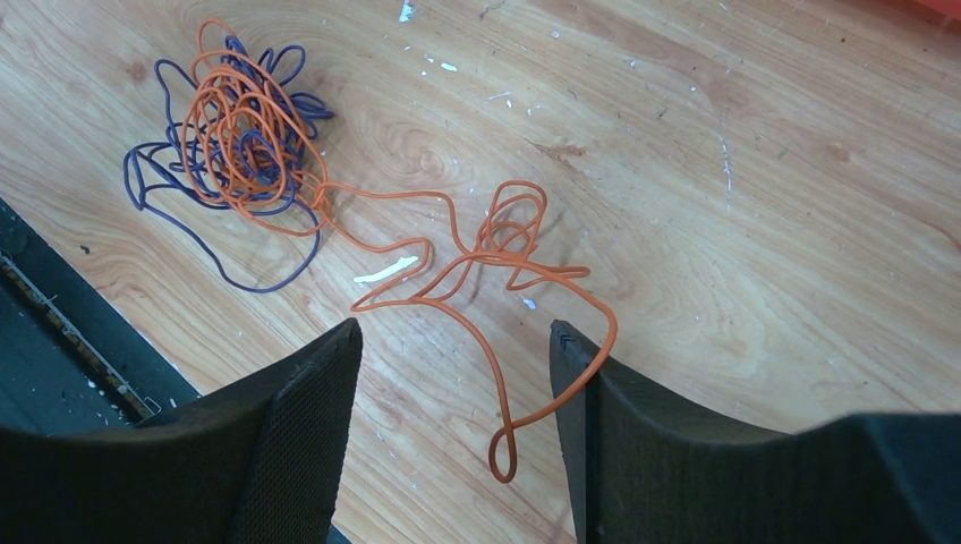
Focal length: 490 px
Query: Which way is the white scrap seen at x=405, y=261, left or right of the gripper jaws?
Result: The lateral correction needed for the white scrap seen at x=405, y=261 is to the left.
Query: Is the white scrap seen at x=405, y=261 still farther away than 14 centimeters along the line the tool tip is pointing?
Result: No.
